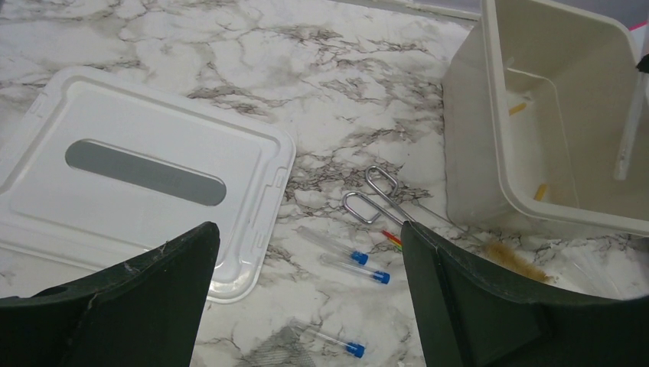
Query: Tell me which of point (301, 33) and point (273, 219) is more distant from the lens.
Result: point (301, 33)
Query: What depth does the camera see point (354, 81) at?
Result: 19.0 inches
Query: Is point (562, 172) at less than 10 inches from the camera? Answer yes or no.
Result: no
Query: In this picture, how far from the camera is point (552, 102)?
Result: 20.0 inches
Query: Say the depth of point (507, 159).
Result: 12.1 inches
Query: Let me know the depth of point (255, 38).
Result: 18.5 inches
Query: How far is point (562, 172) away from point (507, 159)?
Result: 9.2 inches
